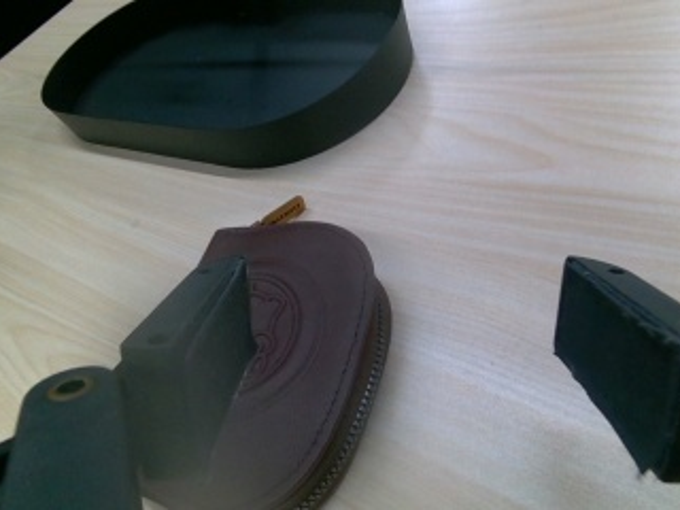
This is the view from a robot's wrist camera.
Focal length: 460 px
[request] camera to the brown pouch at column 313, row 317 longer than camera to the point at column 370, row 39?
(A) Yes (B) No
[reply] (B) No
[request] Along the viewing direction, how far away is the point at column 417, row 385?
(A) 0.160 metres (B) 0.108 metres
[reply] (A) 0.160 metres
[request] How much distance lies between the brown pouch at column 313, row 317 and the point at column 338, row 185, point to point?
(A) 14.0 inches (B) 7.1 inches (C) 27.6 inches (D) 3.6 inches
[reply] (D) 3.6 inches
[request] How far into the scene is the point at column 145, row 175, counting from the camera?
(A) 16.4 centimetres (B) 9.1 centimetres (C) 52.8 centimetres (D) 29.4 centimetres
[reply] (D) 29.4 centimetres
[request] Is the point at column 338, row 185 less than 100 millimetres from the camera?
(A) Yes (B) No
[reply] (B) No
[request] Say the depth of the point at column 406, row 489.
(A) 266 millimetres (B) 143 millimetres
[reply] (B) 143 millimetres
